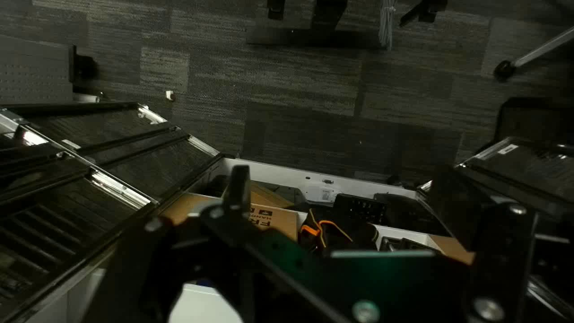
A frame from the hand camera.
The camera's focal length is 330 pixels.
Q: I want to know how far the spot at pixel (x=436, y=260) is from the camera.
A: Roughly 9.2 centimeters.
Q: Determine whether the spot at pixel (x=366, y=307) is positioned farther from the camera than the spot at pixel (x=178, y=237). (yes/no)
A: No.
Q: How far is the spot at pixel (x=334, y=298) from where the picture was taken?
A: Roughly 7.1 centimeters.
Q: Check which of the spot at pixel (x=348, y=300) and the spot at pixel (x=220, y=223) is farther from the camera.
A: The spot at pixel (x=220, y=223).
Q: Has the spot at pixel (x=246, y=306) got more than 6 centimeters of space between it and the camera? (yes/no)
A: Yes.
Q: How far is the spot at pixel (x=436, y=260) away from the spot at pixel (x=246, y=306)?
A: Roughly 5.7 centimeters.
